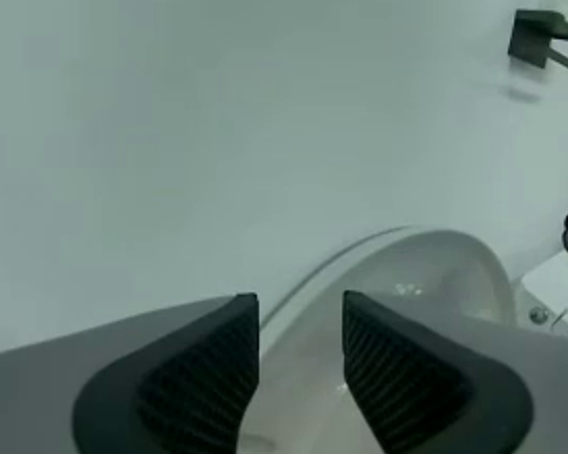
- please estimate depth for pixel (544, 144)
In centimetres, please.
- From where the picture was taken, pixel (544, 144) is about 67.4 centimetres away.
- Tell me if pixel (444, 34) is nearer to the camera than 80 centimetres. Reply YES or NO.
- YES.
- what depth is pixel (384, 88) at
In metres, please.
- From the viewpoint of this photo, pixel (384, 88) is 0.446 metres away.
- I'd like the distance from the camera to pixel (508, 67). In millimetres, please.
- The camera is separated from pixel (508, 67) by 503 millimetres.
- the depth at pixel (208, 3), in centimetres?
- Pixel (208, 3) sits 30.8 centimetres from the camera.
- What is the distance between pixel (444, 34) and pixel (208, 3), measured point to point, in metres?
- A straight line from pixel (444, 34) to pixel (208, 3) would be 0.391 metres long.
